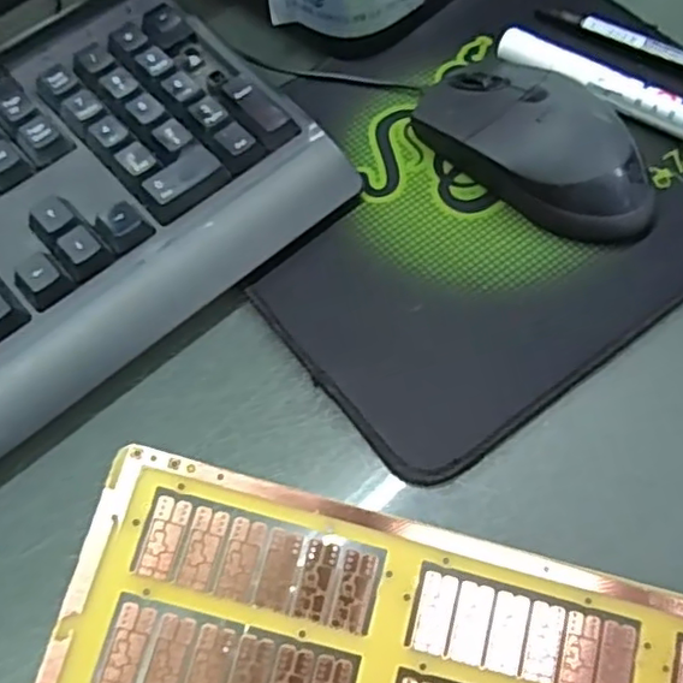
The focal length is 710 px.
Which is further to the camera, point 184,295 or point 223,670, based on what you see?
point 184,295

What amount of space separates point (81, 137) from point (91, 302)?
0.254 ft

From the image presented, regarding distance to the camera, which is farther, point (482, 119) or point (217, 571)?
point (482, 119)

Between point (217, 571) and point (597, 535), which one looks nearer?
point (217, 571)

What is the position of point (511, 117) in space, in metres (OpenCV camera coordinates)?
(0.070, -0.092, 0.303)

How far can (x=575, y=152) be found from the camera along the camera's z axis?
0.296 meters

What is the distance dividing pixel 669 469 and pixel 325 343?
0.140 metres

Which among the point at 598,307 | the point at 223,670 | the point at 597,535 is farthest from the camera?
the point at 598,307

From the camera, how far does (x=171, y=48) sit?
1.119 ft

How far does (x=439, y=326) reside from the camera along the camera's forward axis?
0.292 metres

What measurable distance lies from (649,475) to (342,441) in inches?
4.54

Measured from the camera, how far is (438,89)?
0.336m

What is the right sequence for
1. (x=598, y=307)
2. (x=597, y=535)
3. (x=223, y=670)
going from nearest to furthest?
(x=223, y=670) < (x=597, y=535) < (x=598, y=307)

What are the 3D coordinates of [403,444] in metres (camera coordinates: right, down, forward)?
(0.024, 0.039, 0.268)

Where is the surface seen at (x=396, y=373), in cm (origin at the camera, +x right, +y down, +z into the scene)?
(2.2, 1.3, 28.3)

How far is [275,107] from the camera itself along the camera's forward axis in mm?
322

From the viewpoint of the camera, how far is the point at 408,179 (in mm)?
335

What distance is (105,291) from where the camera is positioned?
0.289 metres

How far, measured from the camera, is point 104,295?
0.946 feet

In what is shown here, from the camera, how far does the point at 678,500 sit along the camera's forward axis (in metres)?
0.259

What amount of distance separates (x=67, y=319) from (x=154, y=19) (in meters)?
0.152

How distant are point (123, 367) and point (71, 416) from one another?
0.028 meters
